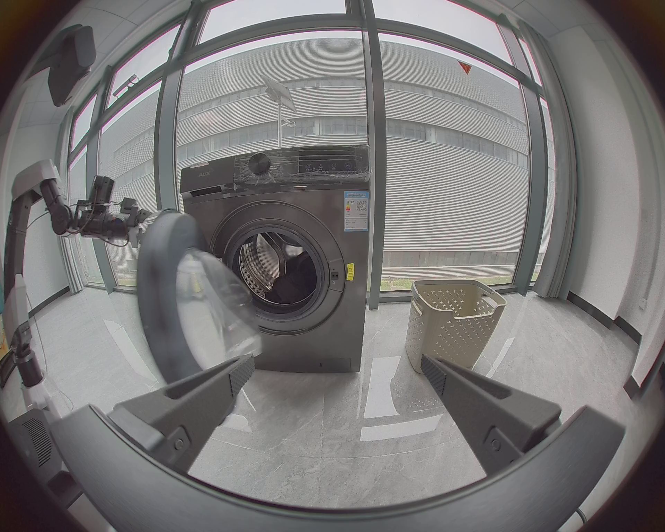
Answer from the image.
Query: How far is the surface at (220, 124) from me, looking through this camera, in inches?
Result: It's 35.3 in away.
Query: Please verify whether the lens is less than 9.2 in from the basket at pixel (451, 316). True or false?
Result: False
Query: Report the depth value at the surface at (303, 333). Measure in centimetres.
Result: The camera is 62.1 cm from the surface at (303, 333).
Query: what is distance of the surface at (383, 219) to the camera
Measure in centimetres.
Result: Its depth is about 98.8 cm.
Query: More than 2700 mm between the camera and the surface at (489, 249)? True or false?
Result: False
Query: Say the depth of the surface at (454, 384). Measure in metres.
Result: Estimated at 0.067 m.
